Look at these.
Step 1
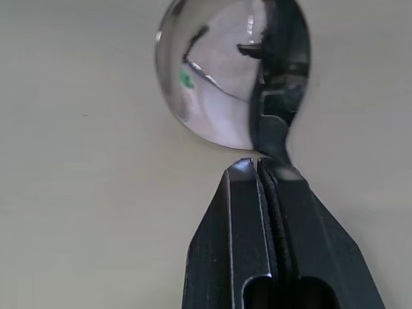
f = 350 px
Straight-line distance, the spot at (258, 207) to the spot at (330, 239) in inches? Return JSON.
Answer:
{"result_in": 0.6}
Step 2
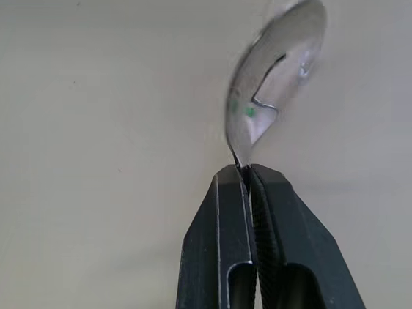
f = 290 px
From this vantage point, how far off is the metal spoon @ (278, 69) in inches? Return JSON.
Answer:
{"result_in": 4.2}
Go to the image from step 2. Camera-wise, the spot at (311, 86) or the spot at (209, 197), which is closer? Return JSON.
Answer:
{"result": "spot at (209, 197)"}
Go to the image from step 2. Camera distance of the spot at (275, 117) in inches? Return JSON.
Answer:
{"result_in": 4.3}
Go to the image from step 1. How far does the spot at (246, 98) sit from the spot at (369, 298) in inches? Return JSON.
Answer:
{"result_in": 2.5}
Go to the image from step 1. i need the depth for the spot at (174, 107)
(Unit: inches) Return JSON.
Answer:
{"result_in": 3.9}
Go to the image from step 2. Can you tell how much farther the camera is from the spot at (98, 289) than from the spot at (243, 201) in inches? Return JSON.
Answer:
{"result_in": 1.1}
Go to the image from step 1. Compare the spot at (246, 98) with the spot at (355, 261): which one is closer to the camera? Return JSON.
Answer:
{"result": "spot at (355, 261)"}
